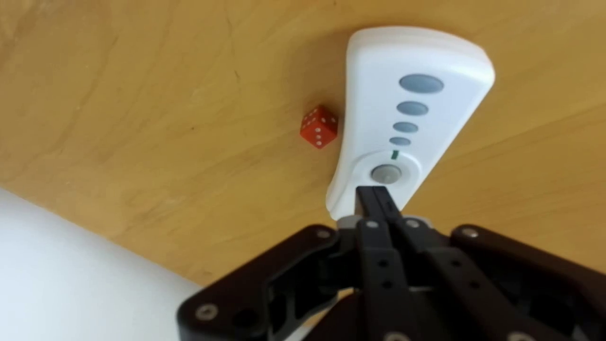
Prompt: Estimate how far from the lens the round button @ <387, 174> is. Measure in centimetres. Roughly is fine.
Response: About 18 centimetres

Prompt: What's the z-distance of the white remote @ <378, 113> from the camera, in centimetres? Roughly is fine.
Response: About 15 centimetres

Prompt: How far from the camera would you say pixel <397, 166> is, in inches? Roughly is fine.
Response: About 7 inches

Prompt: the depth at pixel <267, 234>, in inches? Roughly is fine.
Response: About 12 inches

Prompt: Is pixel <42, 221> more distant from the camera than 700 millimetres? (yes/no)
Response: No

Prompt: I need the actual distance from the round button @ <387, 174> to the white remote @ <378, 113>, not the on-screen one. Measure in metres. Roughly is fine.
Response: About 0.04 metres

